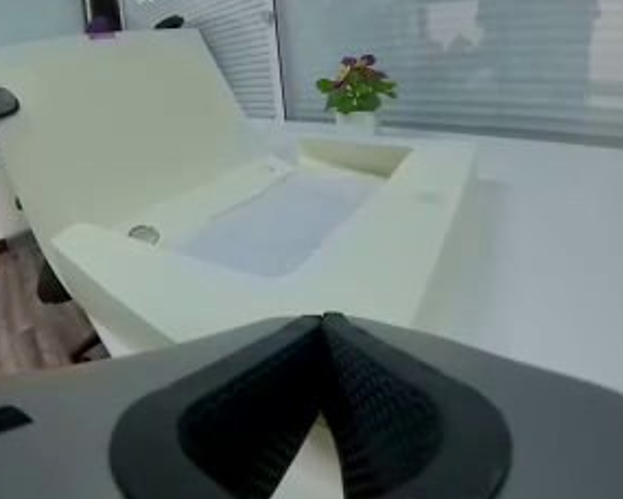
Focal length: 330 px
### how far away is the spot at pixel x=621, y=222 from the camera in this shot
about 25.1 cm

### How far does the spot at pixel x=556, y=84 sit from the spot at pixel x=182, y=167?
about 58.6 cm

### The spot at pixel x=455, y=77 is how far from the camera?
about 51.6 cm

